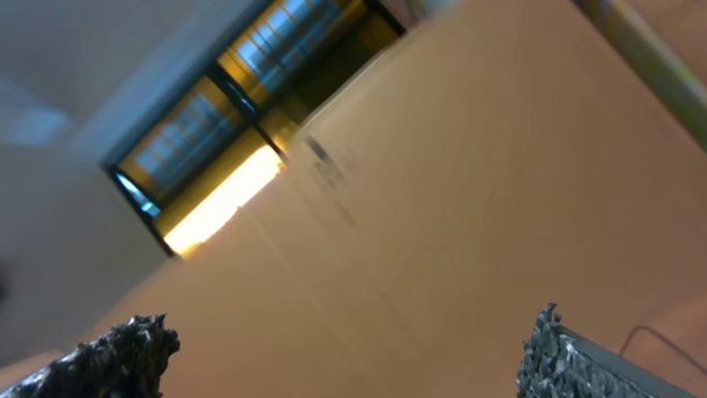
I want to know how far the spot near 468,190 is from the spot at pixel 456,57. 11.3 in
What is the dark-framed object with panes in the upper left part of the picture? A window
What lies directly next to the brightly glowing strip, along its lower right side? A large tan surface
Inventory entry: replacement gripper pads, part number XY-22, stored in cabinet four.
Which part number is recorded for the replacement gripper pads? XY-22
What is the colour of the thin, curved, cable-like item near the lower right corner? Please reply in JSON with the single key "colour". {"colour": "brown"}
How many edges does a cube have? Twelve edges
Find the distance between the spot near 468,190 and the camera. 31.8 in
